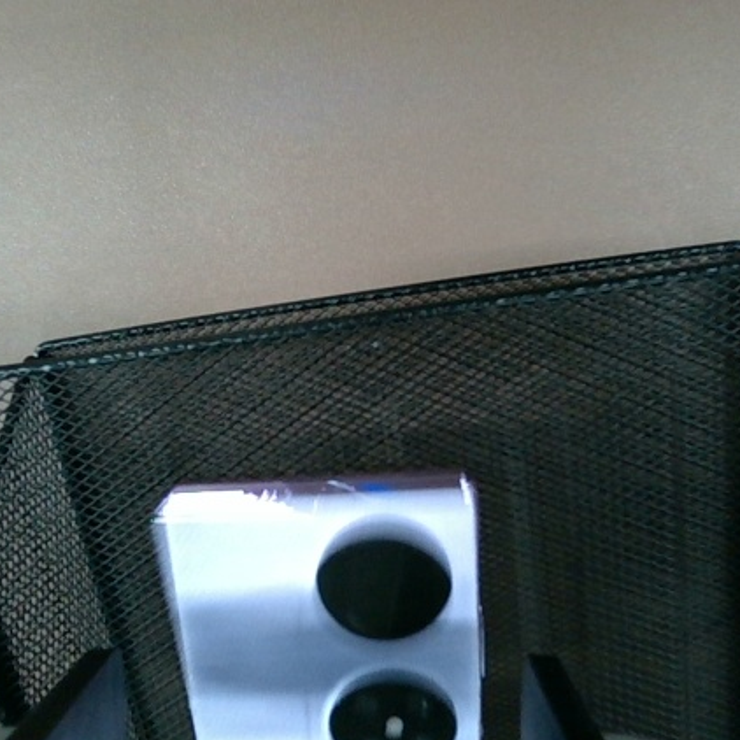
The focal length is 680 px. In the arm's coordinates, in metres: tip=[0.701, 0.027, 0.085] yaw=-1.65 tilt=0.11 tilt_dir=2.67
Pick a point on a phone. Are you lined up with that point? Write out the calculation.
Phone: at (255, 660)
Where the gripper would land: (329, 670)
Error right in the picture ≈ -0.018 m
Error up in the picture ≈ 0.003 m
Picture right, in the arm's axes = (cos(yaw), sin(yaw)) = (cos(-1.65), sin(-1.65)) = (-0.079, -0.997)
Picture up, in the arm's axes = (-sin(yaw), cos(yaw)) = (0.997, -0.079)
Move = error right × picture right + error up × picture up = -0.018 × (-0.079, -0.997) + 0.003 × (0.997, -0.079) = (0.004, 0.018) m
Goal = tip + move = (0.701, 0.027) + (0.004, 0.018) = (0.705, 0.045) m
Distance to move = √(0.004² + 0.018²) = 0.018 m
Lined up (within 0.02 m)? 0.018 < 0.02, so yes
